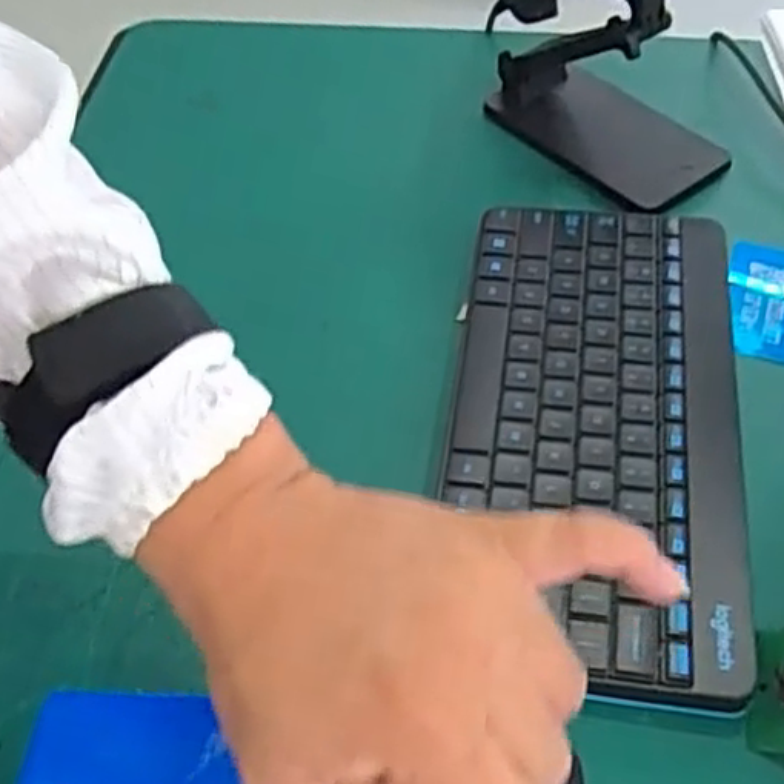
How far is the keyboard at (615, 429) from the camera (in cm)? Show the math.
Edge pixels: (573, 210), (603, 696)
True size ≈ 24.1 cm
Apparent size = sqrt((603 - 573)^2 + (696 - 210)^2) = 487 px
Focal length ≈ 1000 px
Depth = focal length * true size / apparent size = 1000 * 24.1 / 487 = 49.5 cm
